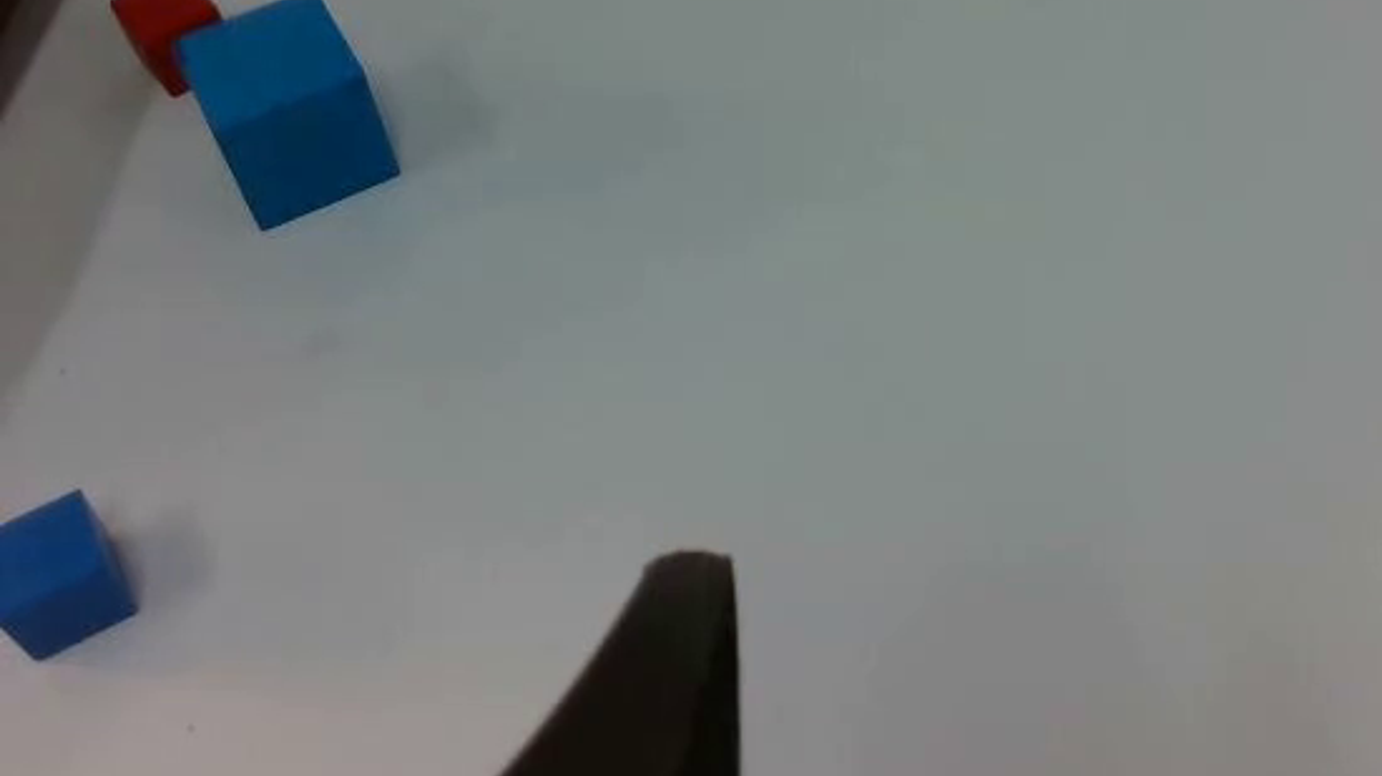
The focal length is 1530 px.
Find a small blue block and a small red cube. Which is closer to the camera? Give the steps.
Small blue block: pixel (277, 76), depth ≈ 48.7 cm
Small red cube: pixel (159, 11), depth ≈ 54.3 cm
Depths: 48.7 < 54.3
Answer: small blue block
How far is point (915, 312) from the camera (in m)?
0.482
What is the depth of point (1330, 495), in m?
0.436
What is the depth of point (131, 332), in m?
0.487
